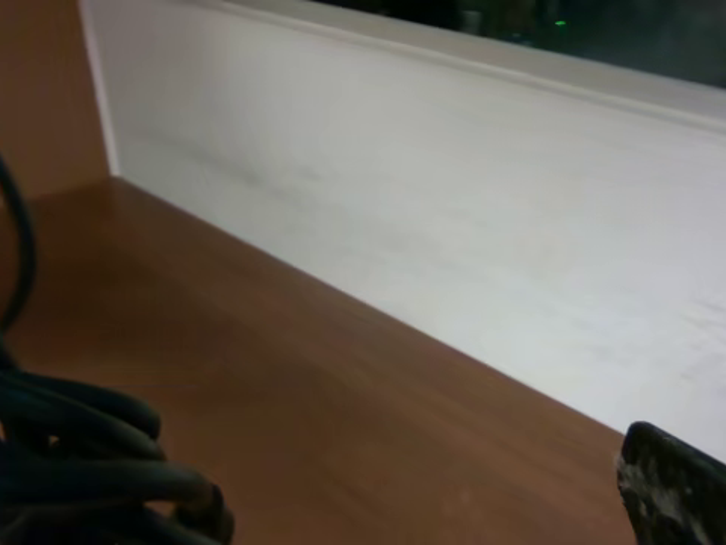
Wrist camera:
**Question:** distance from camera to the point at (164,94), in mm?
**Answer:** About 842 millimeters.

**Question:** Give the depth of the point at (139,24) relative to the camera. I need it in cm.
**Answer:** About 80.5 centimeters.

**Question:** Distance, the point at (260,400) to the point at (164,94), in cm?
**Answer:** About 56.1 centimeters.

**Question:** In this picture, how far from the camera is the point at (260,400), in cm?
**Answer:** About 58.7 centimeters.

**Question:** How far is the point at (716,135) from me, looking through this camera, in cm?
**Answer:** About 41.6 centimeters.

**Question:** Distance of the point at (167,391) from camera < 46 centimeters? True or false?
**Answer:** False.

